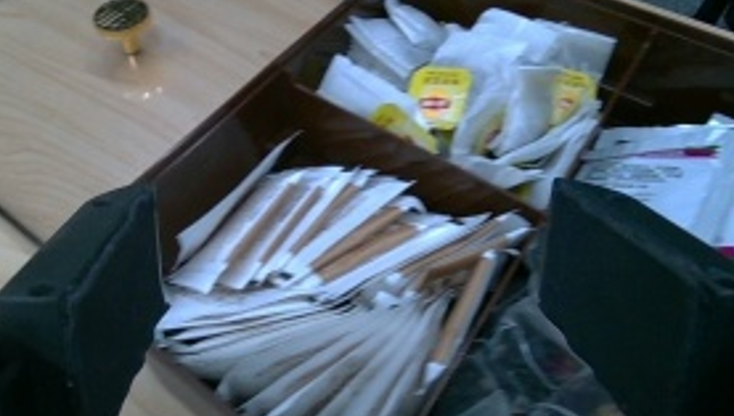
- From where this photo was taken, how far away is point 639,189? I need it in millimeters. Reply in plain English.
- The range from the camera to point 639,189 is 254 millimeters.
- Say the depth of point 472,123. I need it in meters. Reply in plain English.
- The range from the camera to point 472,123 is 0.245 meters.
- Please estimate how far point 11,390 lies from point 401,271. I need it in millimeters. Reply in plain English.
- The actual distance between point 11,390 and point 401,271 is close to 153 millimeters.
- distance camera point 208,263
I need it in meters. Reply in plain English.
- Point 208,263 has a depth from the camera of 0.217 meters.
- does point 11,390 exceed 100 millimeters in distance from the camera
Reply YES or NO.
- NO
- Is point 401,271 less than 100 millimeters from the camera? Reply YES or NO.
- NO
